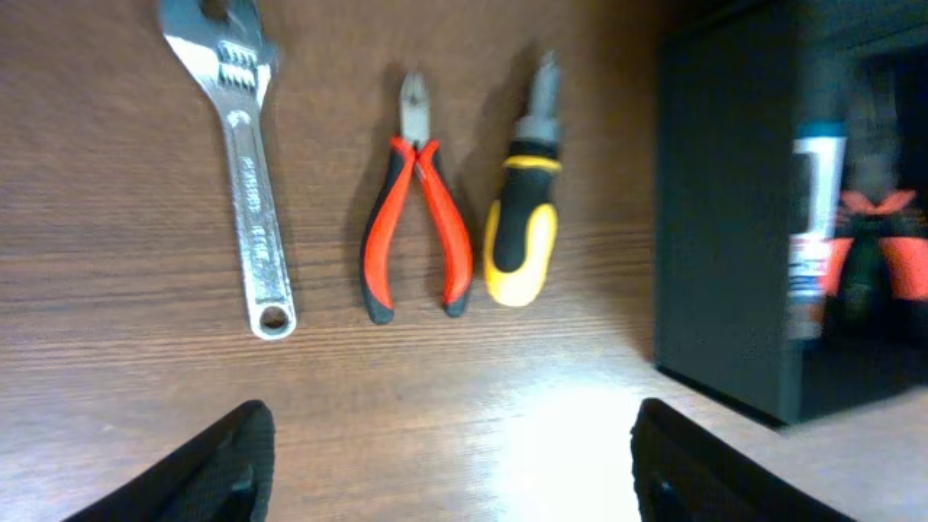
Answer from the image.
What's the planar correction from the current tool axis to the wrench?
Left 91 millimeters, up 65 millimeters.
Find the distance between the yellow screwdriver and the camera.
Approximately 209 millimeters.
How far does the yellow screwdriver sit to either side of the jaws?
Right 26 millimeters.
